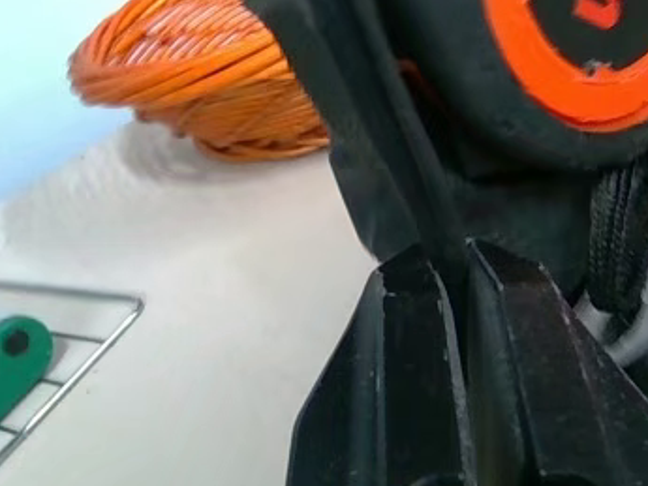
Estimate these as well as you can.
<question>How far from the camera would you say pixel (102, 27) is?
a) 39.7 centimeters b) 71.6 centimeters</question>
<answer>a</answer>
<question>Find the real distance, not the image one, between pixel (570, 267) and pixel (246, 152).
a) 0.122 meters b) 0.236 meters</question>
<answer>b</answer>
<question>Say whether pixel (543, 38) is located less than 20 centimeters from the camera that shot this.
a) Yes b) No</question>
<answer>a</answer>
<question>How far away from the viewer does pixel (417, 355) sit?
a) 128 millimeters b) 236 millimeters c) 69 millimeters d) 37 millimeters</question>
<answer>c</answer>
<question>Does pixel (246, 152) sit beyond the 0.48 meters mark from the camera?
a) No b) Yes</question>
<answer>a</answer>
